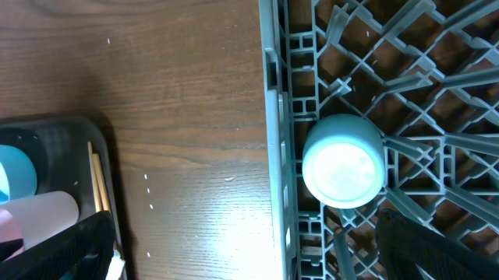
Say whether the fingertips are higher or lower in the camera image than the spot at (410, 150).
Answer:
In the camera image, the fingertips appear lower than the spot at (410, 150).
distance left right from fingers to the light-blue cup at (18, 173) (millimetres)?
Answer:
Should be 316 millimetres to the left.
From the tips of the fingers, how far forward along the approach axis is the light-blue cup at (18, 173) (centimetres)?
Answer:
About 21.9 centimetres, forward only.
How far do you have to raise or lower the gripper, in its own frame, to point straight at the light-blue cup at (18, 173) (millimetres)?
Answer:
You'd move 116 millimetres down.
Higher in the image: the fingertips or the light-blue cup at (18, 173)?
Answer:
In the image, the light-blue cup at (18, 173) appears higher than the fingertips.
